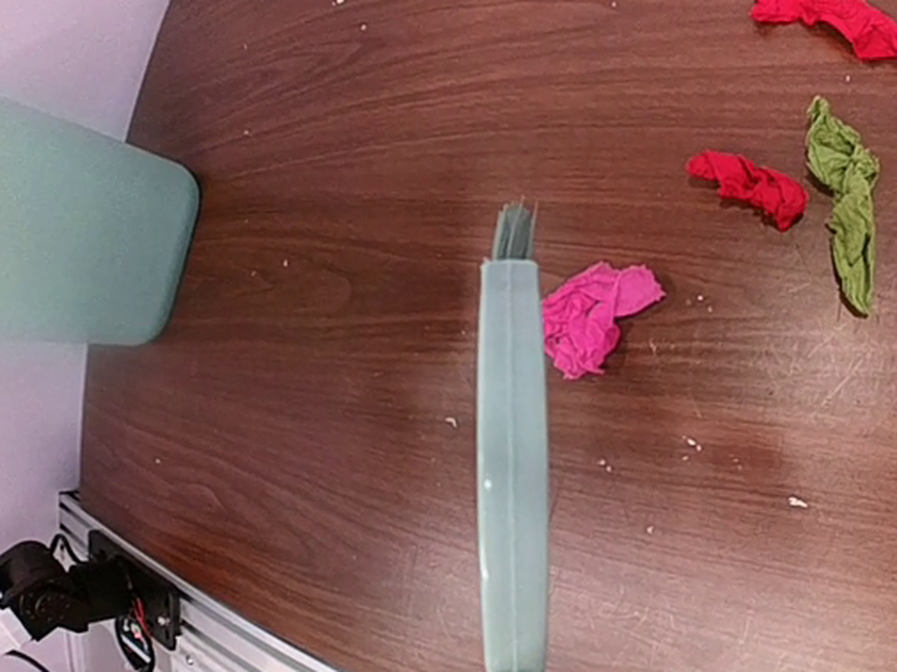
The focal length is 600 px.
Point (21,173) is 18cm above the work surface.
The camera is 30cm above the work surface.
